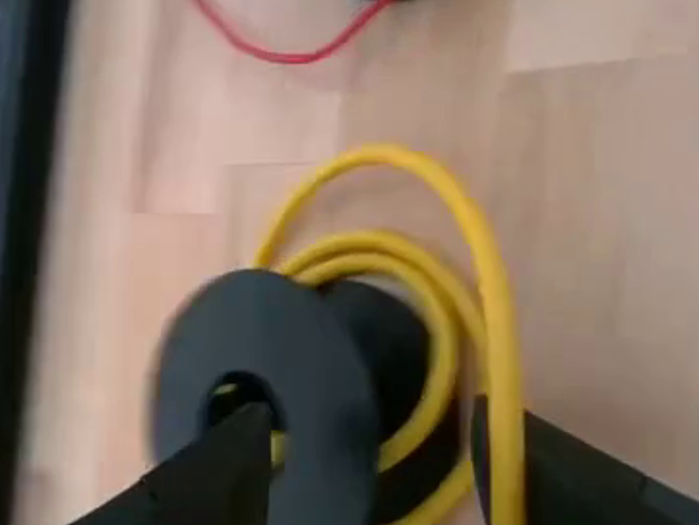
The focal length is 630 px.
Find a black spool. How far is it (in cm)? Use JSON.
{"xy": [318, 353], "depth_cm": 12.5}
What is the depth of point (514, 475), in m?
0.086
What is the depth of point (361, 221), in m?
0.154
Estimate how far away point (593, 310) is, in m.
0.120
